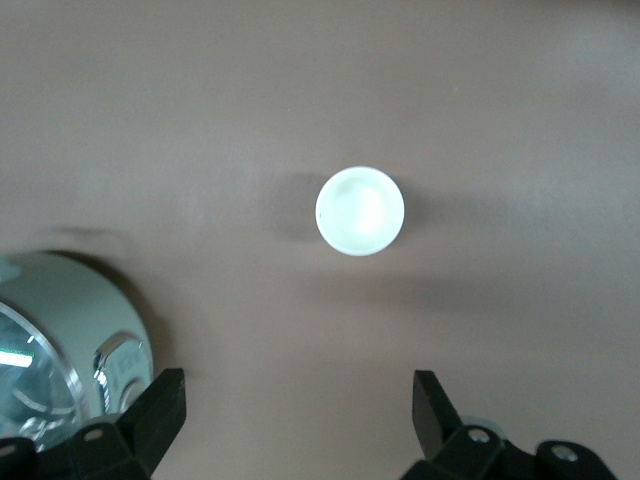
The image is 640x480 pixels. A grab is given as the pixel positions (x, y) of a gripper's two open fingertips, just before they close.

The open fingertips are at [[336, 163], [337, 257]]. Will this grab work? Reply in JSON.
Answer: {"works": true}

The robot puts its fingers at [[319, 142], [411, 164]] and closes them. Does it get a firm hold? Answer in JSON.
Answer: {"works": false, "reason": "slips"}

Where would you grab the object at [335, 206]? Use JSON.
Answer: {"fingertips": [[334, 251], [389, 175]]}

